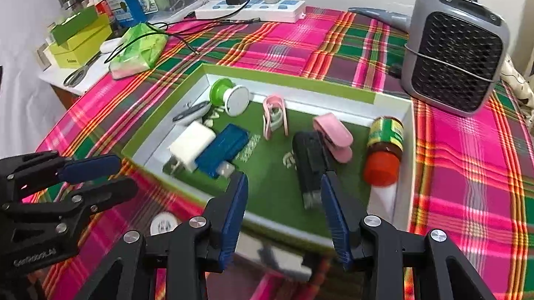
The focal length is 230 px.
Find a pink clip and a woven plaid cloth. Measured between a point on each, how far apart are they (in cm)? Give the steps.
Pink clip: at (338, 137), depth ≈ 18.0 cm
Woven plaid cloth: at (457, 175), depth ≈ 16.5 cm
Gap in the image plane ≈ 12.8 cm
Depth gap = 18.0 − 16.5 = 1.5 cm
Distance = √(gap in the image plane² + depth gap²) = √(12.8² + 1.5²) = 12.9 cm
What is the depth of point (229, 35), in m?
0.392
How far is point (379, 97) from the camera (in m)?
0.200
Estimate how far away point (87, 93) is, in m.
0.323
